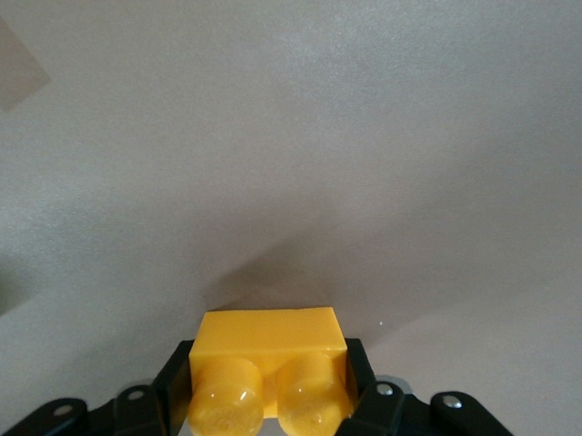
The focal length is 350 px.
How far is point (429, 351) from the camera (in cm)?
18.3
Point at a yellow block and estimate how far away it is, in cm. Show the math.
Location: (264, 363)
Edge pixels: (191, 371), (345, 371)
Apparent size = 345 - 191 = 154 px
True size ≈ 6.0 cm
Distance = focal length × true size / apparent size = 350 × 6.0 / 154 = 13.6 cm
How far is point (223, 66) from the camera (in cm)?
14.6
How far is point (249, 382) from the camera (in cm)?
12.7
